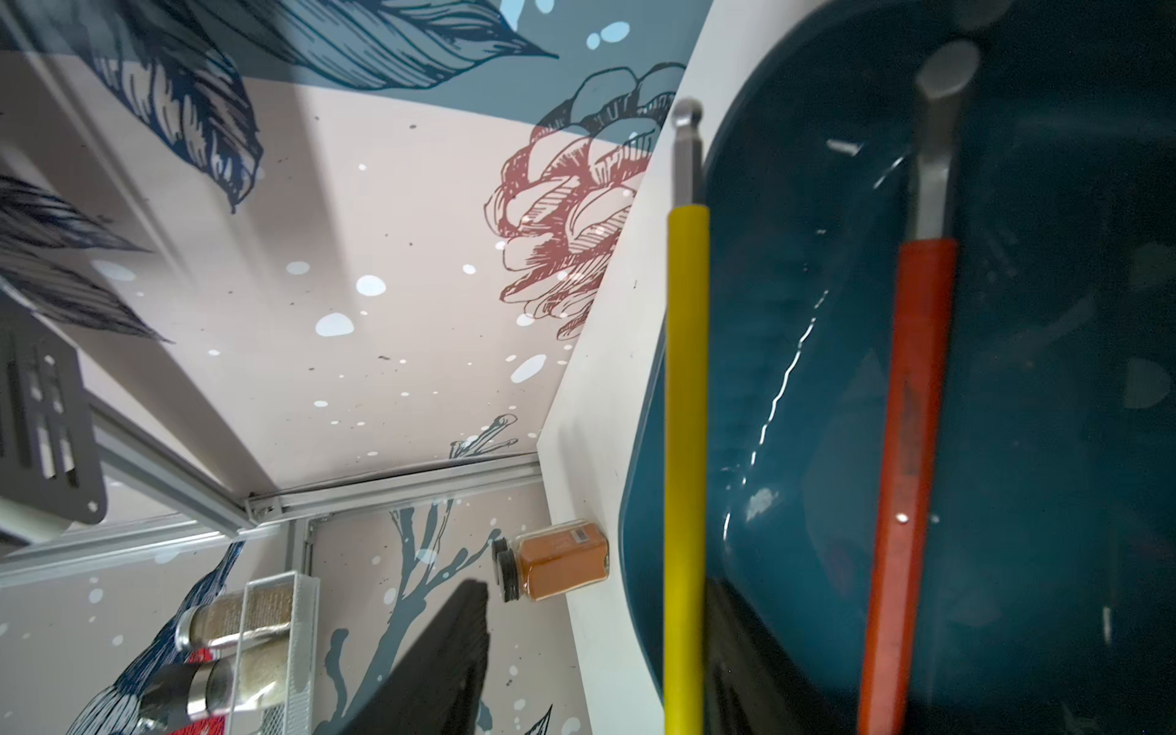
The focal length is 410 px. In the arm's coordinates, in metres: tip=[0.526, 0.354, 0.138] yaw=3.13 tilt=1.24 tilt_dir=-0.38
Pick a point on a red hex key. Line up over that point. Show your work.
Red hex key: pixel (911, 446)
Spot straight below the gripper: (912, 520)
Error right in the picture ~ -0.001 m
Error up in the picture ~ 0.022 m
Picture right, in the arm's axes = (cos(yaw), sin(yaw)) = (cos(3.13), sin(3.13)) = (-1.000, 0.012)
Picture up, in the arm's axes = (-sin(yaw), cos(yaw)) = (-0.012, -1.000)
Move = error right * picture right + error up * picture up = -0.001 * (-1.000, 0.012) + 0.022 * (-0.012, -1.000) = (0.001, -0.022) m
Target = tip + move = (0.526, 0.354) + (0.001, -0.022) = (0.527, 0.332) m
Distance to move = sqrt(0.001**2 + (-0.022)**2) = 0.022 m
Already lined up (within 0.02 m)? 0.022 >= 0.02, so no
